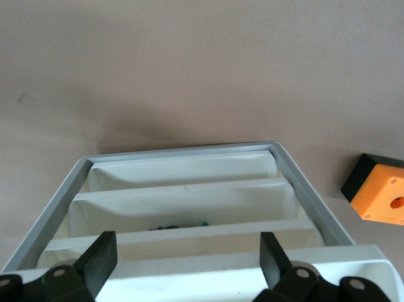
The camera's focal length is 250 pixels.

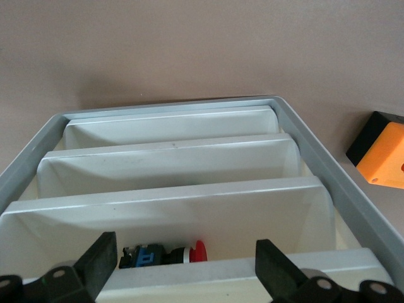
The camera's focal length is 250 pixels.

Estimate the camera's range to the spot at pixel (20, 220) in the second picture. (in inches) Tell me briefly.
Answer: Close to 7.5 inches.
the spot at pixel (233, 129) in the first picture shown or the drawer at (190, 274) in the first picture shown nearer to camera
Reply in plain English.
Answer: Should be the drawer at (190, 274) in the first picture shown.
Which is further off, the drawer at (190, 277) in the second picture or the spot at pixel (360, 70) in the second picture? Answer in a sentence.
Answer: That's the spot at pixel (360, 70) in the second picture.
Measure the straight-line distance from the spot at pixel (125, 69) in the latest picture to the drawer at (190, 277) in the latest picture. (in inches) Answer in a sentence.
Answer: I'd say 9.5 inches.
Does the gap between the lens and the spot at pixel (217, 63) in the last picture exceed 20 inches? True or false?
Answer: False.
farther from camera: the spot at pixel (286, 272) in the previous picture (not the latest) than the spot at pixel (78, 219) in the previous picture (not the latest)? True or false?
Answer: False.
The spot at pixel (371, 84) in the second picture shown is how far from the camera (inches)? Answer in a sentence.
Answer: It's roughly 12.1 inches from the lens.
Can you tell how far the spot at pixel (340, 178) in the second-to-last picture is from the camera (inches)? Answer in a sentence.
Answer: Its depth is about 15.4 inches.
